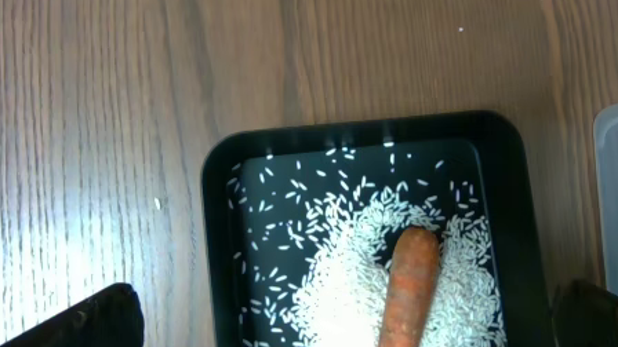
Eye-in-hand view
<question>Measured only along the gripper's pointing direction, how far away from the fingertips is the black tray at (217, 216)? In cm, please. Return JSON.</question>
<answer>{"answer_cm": 13.8}</answer>
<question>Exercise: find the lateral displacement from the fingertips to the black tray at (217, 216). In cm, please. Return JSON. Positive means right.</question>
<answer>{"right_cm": -7.1}</answer>
